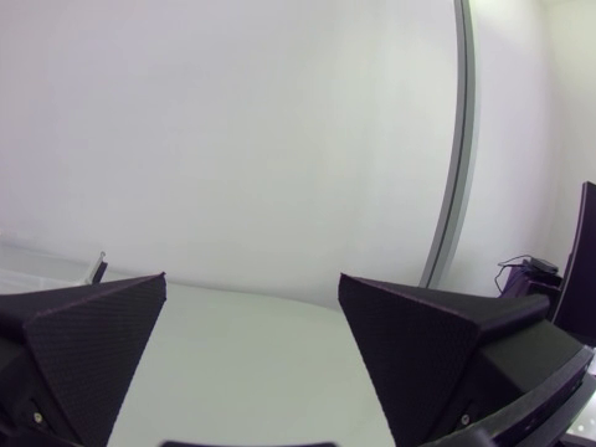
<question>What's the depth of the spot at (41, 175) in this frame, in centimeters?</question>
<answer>~56.2 cm</answer>
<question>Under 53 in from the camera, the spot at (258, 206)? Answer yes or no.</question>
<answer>yes</answer>
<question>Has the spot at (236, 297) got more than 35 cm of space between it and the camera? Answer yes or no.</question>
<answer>yes</answer>
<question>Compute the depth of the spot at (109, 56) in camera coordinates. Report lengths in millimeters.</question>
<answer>~541 mm</answer>
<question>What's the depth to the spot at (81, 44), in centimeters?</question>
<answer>~49.9 cm</answer>
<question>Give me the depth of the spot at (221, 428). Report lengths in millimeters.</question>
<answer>~330 mm</answer>
